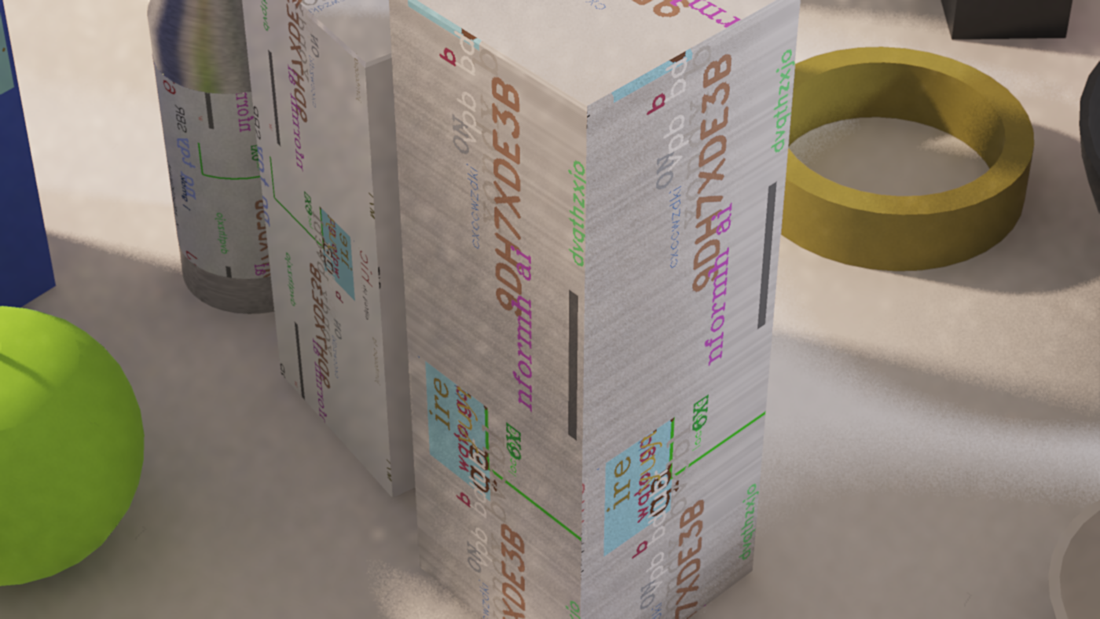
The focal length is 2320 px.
pixel (x=452, y=556) or pixel (x=801, y=182) farther away = pixel (x=801, y=182)
foreground pick, pixel (x=102, y=450) vs pixel (x=568, y=228) = pixel (x=568, y=228)
range pixel (x=452, y=556) to pixel (x=801, y=182) (centimeters) = 19.4
